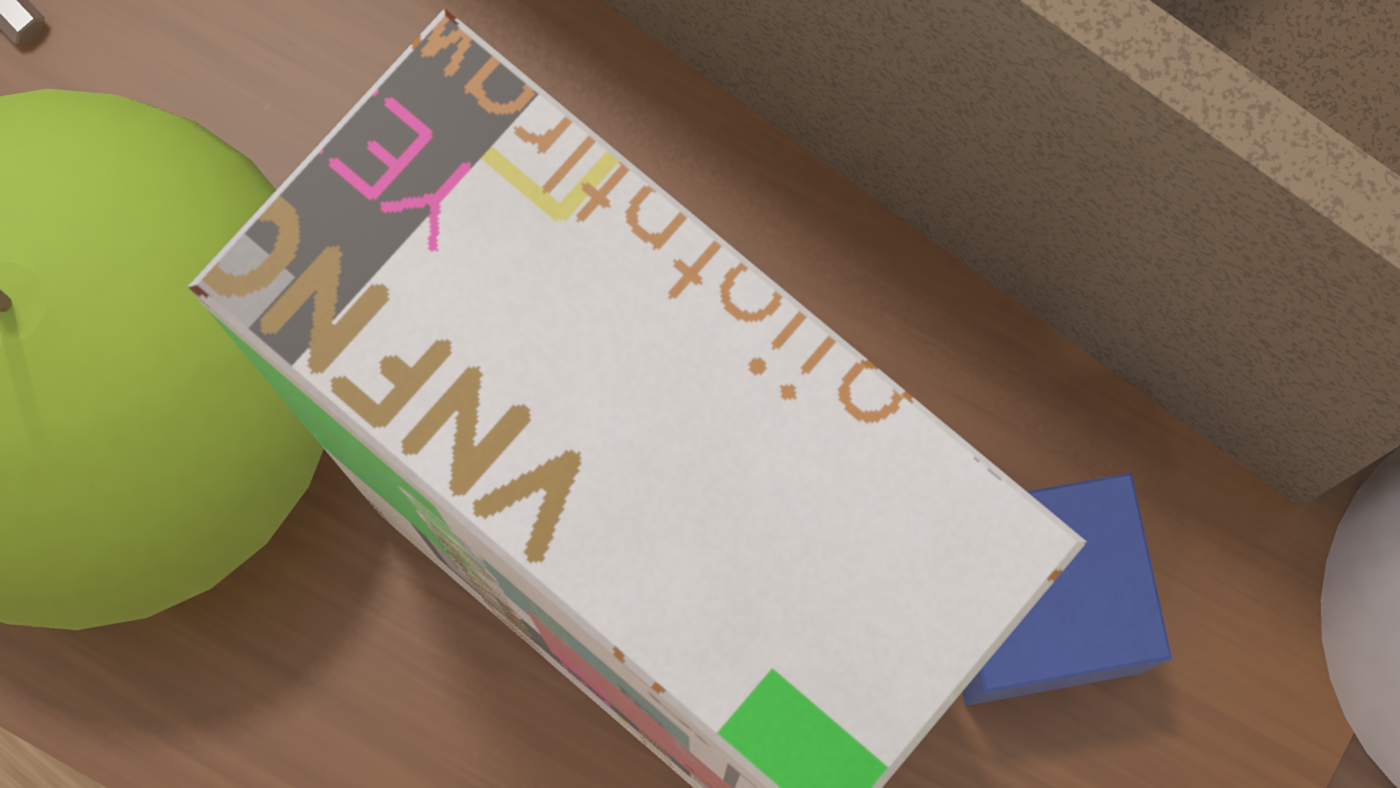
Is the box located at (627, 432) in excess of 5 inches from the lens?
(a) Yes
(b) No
(a)
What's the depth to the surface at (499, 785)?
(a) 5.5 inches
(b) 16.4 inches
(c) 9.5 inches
(b)
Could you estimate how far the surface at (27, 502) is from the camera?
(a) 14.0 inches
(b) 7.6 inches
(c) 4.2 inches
(a)
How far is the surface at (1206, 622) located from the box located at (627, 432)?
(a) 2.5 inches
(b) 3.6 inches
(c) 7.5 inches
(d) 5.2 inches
(c)
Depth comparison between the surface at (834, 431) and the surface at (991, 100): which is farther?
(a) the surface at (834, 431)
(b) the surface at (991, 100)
(b)
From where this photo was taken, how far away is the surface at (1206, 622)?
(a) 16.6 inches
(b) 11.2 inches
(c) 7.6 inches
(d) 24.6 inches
(a)
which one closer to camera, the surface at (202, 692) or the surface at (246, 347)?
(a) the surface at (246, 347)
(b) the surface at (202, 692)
(a)
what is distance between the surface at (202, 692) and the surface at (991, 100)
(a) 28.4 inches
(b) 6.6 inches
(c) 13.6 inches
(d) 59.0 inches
(b)
